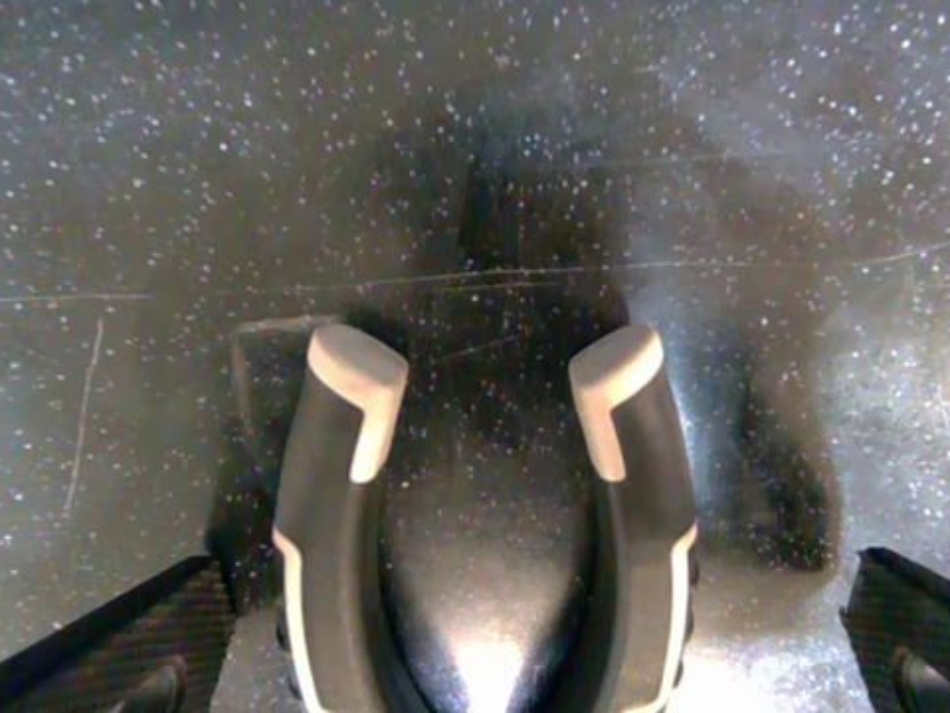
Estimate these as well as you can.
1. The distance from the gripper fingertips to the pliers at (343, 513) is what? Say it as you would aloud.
Three centimetres.
